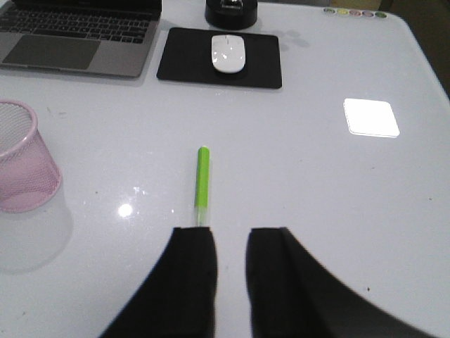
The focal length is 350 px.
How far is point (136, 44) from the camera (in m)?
0.61
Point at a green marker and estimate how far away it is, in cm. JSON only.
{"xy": [200, 203], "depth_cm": 41.3}
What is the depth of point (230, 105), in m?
0.54
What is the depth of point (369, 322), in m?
0.07
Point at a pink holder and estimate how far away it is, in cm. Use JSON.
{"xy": [30, 175], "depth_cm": 37.5}
